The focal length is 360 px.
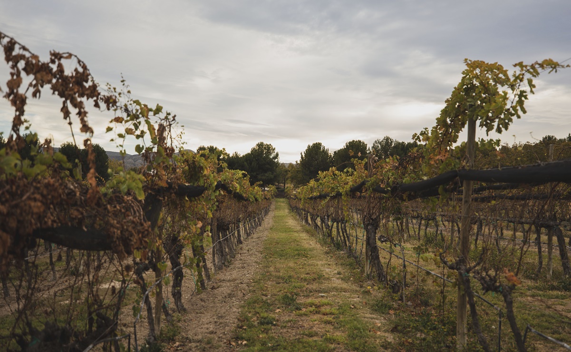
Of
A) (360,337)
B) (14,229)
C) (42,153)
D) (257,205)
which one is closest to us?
(14,229)

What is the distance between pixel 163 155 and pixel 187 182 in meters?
1.60

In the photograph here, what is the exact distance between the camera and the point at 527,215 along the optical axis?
1529 centimetres

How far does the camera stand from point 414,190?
563 centimetres

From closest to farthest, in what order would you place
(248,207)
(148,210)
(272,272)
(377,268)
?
(148,210) → (377,268) → (272,272) → (248,207)

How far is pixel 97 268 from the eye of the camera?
12.2 ft

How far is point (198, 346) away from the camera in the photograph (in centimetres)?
546

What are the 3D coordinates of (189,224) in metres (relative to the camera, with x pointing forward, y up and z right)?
(5.98, -0.81, -1.61)

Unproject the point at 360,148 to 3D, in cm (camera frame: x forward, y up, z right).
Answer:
(5334, 416, 1115)

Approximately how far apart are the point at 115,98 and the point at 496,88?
4535mm

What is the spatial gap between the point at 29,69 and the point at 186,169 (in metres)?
3.32

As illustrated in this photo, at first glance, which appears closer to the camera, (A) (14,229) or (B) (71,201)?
(A) (14,229)

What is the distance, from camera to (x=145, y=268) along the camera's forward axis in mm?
5305

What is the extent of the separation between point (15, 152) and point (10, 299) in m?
8.18

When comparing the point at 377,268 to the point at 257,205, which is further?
the point at 257,205

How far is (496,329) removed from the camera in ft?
19.9

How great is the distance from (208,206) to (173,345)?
2.40 m

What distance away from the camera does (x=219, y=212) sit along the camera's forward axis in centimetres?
1189

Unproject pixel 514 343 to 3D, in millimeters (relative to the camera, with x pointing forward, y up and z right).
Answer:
(5445, -2549, 3488)

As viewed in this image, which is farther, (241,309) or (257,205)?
(257,205)

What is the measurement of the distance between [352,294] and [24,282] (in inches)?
377

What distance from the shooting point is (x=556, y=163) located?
314cm

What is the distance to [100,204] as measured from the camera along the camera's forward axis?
2.96 metres
